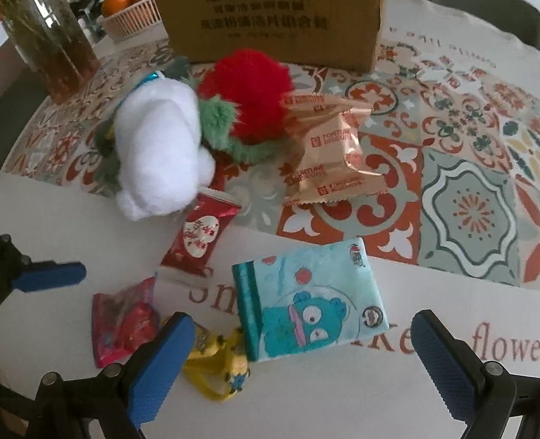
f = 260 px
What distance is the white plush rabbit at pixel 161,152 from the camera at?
It's roughly 10.1 cm from the lens.
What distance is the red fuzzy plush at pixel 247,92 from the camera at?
It's roughly 15.6 cm from the lens.
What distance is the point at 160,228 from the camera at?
It's roughly 18.7 cm from the lens.
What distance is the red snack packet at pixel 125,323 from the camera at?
It's roughly 13.6 cm from the lens.
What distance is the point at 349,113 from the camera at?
It's roughly 15.9 cm from the lens.
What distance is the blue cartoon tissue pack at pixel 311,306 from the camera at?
It's roughly 12.1 cm from the lens.
